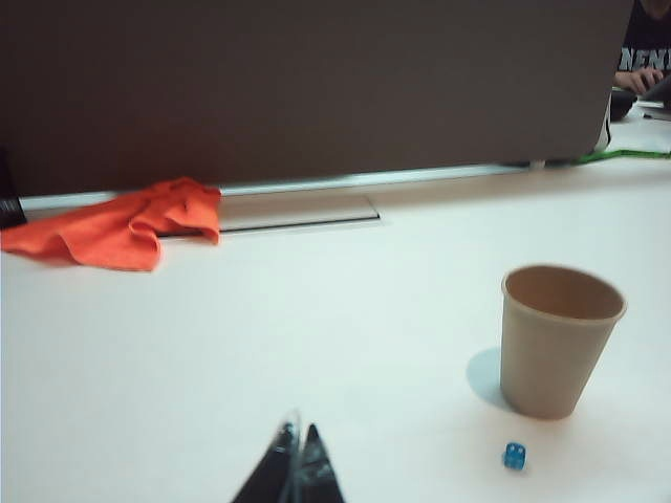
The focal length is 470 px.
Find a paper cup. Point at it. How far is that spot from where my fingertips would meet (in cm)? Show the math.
Where the fingertips would meet: at (297, 443), depth ~ 9.5 cm
Paper cup: at (558, 337), depth ~ 29.6 cm
Forward = object depth - fingertip depth = 29.6 - 9.5 = 20.1 cm
Right of the fingertips ~ 14.2 cm
Down from the fingertips ~ 1.5 cm
Straight-line distance = sqrt(forward**2 + right**2 + down**2) = sqrt(20.1**2 + 14.2**2 + 1.5**2) = 24.7 cm
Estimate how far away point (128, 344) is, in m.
0.415
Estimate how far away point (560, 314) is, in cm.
35.5
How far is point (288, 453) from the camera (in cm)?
8.6
